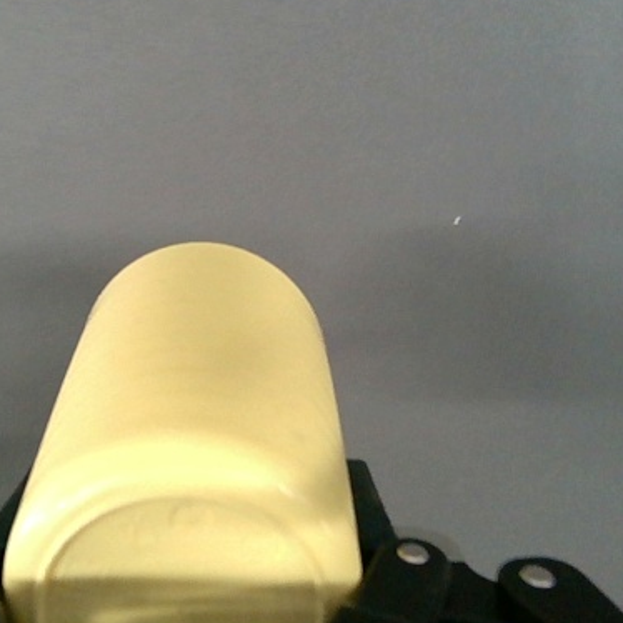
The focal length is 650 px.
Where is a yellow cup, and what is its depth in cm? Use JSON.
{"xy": [185, 538], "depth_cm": 10.4}
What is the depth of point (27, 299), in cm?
32.8
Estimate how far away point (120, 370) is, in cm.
12.6
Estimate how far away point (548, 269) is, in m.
0.295
